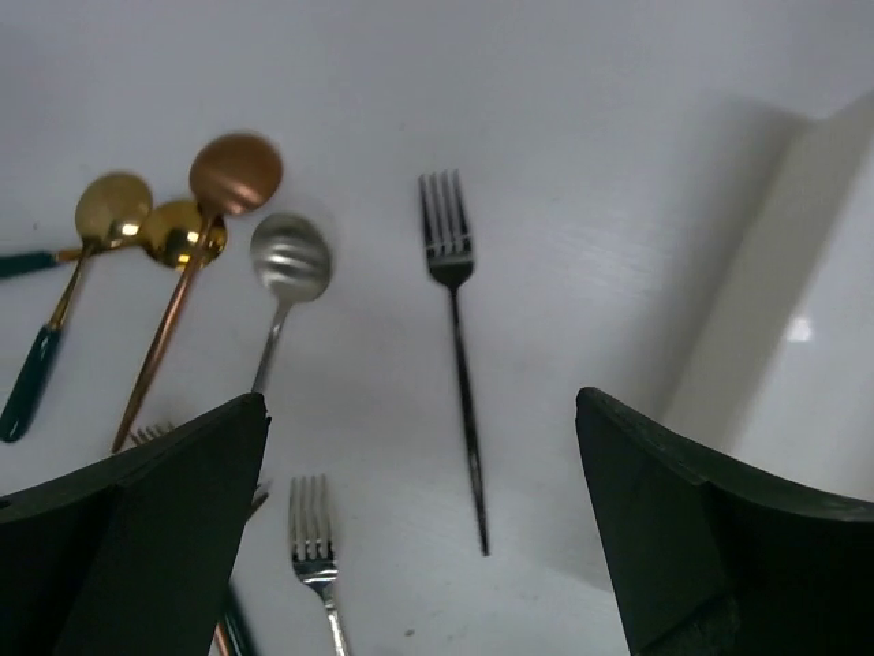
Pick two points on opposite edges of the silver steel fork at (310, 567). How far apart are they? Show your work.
Real size ≈ 2.6 cm
Edge pixels: (294, 570), (336, 565)
Size in pixels = √((336 - 294)² + (570 - 565)²) = 42 px
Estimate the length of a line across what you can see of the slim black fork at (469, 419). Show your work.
Real size ≈ 21.9 cm
Edge pixels: (439, 174), (487, 554)
Size in pixels = √((487 - 439)² + (554 - 174)²) = 383 px
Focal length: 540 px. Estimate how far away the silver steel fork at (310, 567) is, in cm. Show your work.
Distance from the camera = focal length · real size / size in pixels = 540 · 2.6 / 42 = 33.4 cm
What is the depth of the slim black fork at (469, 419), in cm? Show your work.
Distance from the camera = focal length · real size / size in pixels = 540 · 21.9 / 383 = 30.9 cm
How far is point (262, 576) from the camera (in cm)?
32.7
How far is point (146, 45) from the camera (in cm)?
30.7
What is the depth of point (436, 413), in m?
0.31
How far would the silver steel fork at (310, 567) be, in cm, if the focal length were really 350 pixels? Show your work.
Distance from the camera = focal length · real size / size in pixels = 350 · 2.6 / 42 = 21.7 cm
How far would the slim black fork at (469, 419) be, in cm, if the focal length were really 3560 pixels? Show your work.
Distance from the camera = focal length · real size / size in pixels = 3560 · 21.9 / 383 = 203.6 cm
